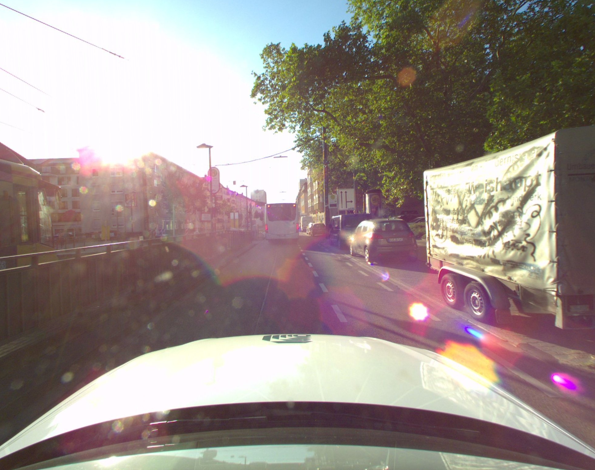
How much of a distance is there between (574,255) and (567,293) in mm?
428

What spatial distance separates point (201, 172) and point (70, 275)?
8.75m

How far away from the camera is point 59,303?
3583 millimetres

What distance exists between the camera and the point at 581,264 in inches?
138

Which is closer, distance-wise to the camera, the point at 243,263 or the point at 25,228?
the point at 25,228

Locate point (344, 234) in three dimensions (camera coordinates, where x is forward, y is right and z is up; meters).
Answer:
(16.29, 2.51, 0.04)

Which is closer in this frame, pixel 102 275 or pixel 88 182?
pixel 102 275

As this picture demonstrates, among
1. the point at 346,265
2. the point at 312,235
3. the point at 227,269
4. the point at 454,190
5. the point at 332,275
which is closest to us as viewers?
the point at 454,190

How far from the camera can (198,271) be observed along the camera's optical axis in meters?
8.80

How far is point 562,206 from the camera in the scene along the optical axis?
3458mm

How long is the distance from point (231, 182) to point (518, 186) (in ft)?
84.0

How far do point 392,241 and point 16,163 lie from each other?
1054 centimetres

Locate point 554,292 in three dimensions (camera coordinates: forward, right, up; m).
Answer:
(3.52, 2.87, -0.63)

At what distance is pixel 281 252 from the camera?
51.6 ft

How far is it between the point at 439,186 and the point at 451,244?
43.5 inches

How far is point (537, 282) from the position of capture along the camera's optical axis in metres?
3.76

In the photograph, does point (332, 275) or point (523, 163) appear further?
point (332, 275)

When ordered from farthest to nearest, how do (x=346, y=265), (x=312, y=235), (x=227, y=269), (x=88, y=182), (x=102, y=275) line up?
(x=88, y=182), (x=312, y=235), (x=346, y=265), (x=227, y=269), (x=102, y=275)

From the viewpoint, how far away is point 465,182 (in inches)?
194

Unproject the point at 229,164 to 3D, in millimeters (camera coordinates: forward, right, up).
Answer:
(27503, -6590, 6571)

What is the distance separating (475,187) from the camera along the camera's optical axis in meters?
4.63

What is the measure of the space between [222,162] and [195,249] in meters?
25.3

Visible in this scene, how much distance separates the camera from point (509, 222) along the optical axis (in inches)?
160
